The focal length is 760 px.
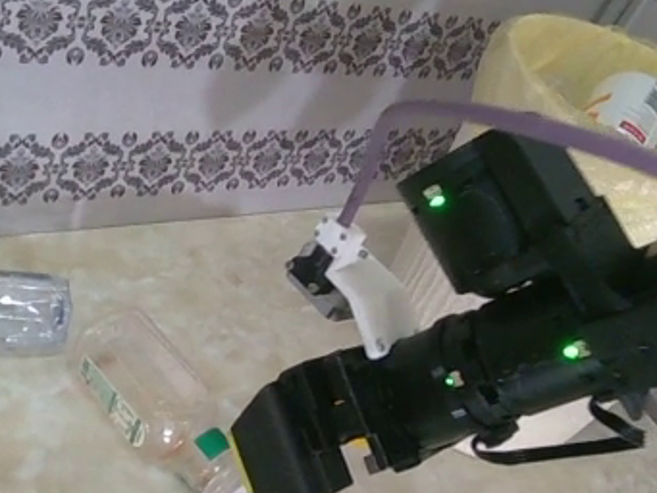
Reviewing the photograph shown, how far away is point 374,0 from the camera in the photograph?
2.197 feet

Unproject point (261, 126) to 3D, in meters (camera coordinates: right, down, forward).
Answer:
(-0.063, -0.111, 0.707)

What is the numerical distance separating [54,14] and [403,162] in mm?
441

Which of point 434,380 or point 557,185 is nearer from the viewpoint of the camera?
point 557,185

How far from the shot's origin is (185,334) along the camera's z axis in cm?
63.3

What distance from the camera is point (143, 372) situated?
1.724 feet

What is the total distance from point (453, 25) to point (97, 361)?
461mm

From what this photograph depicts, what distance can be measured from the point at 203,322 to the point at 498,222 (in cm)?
38.6

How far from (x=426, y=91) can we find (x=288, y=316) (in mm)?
281

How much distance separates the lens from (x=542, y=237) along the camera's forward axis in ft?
1.000

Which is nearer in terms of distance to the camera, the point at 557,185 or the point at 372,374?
the point at 557,185

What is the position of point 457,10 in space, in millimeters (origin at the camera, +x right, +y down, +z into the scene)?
(121, -222, 731)

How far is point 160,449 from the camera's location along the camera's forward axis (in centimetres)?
51.3

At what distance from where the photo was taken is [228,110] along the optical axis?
2.207ft

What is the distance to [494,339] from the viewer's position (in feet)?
1.103

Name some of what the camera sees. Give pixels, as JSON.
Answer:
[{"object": "bin", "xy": [534, 70]}]

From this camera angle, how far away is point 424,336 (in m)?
0.366

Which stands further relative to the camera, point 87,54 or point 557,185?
point 87,54
